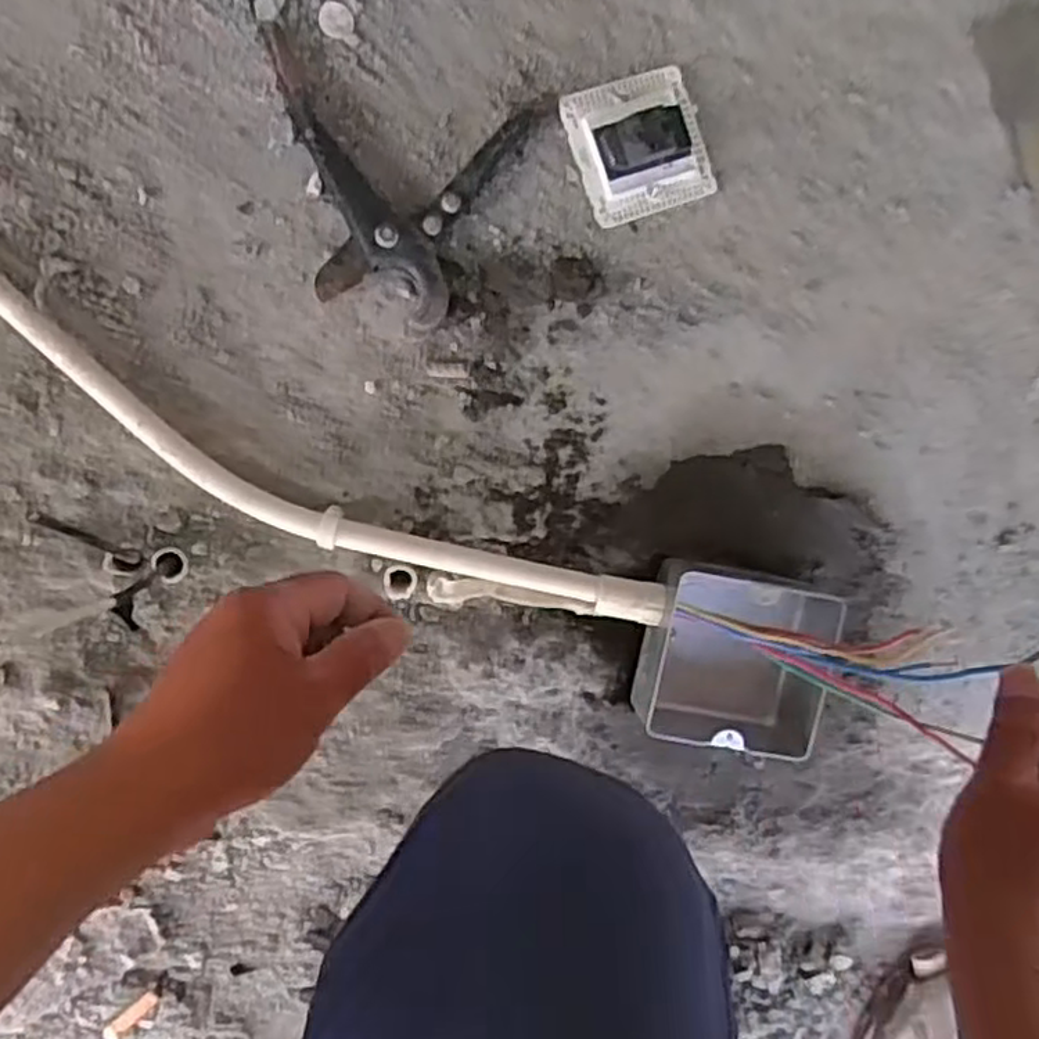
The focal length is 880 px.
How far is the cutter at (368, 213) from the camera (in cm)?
51.2
